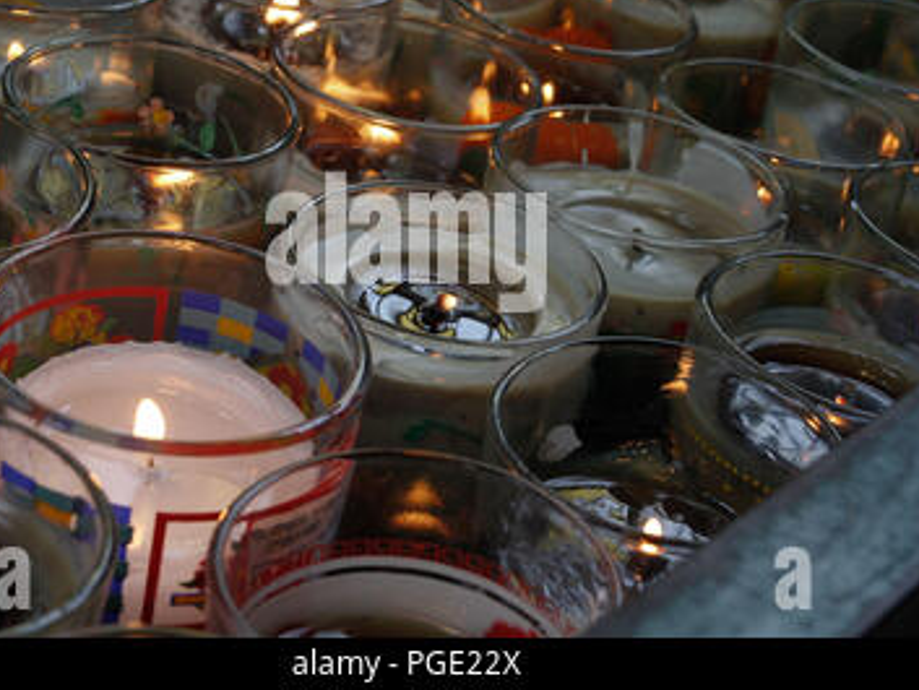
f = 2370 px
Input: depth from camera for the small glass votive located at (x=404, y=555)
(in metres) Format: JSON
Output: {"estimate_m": 0.370}
